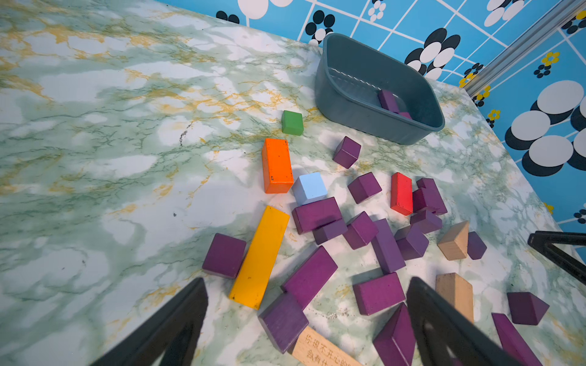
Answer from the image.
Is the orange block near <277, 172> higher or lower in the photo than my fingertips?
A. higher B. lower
A
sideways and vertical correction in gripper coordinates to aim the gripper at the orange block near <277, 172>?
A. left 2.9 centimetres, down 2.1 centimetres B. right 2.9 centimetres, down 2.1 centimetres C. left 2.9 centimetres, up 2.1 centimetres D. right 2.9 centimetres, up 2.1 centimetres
A
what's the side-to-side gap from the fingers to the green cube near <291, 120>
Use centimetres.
left 1.6 centimetres
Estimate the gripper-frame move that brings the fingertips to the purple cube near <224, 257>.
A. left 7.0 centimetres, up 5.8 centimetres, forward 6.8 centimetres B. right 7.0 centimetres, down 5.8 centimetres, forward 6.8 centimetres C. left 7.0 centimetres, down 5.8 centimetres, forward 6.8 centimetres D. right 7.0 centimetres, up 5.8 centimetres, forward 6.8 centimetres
C
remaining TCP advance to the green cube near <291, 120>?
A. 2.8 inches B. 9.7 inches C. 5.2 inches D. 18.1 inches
B
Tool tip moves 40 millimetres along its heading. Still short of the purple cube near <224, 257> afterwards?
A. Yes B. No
A
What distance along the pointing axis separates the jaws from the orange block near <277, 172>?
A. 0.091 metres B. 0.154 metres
B
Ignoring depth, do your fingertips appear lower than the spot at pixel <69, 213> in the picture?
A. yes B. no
A
